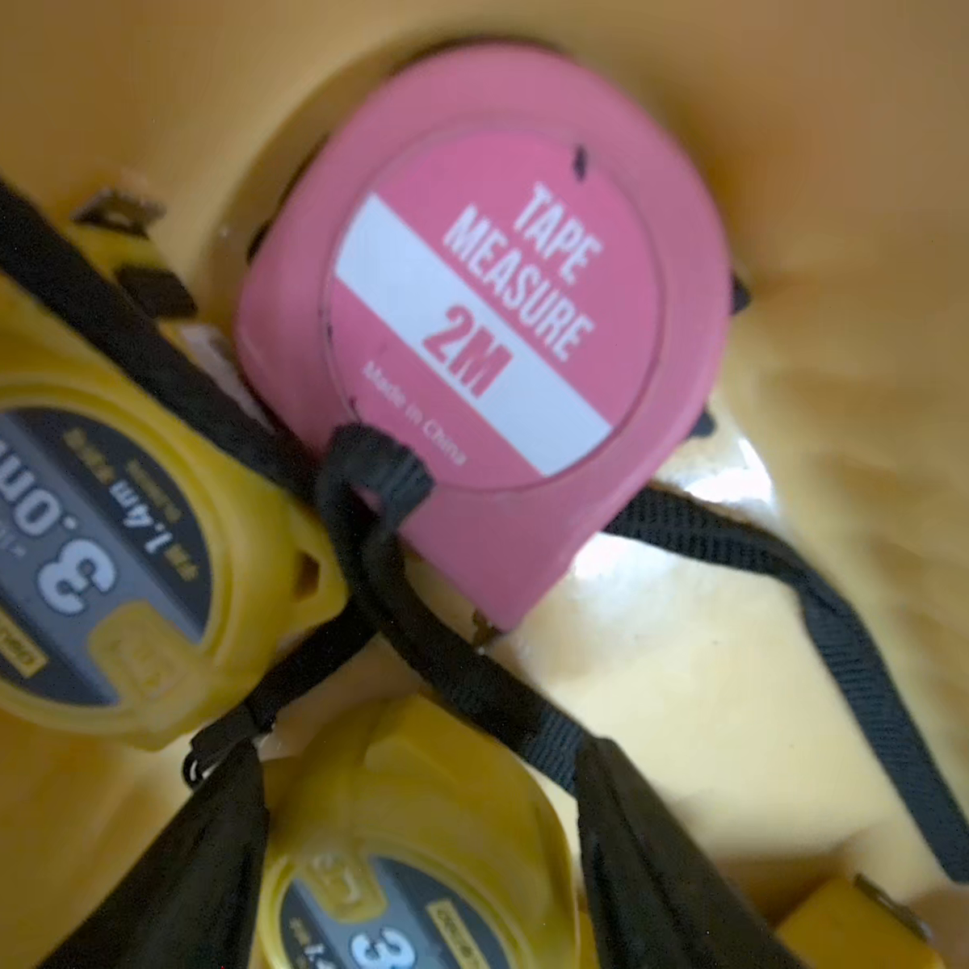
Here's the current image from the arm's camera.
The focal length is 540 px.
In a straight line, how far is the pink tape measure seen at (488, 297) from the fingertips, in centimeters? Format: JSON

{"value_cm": 7.6}

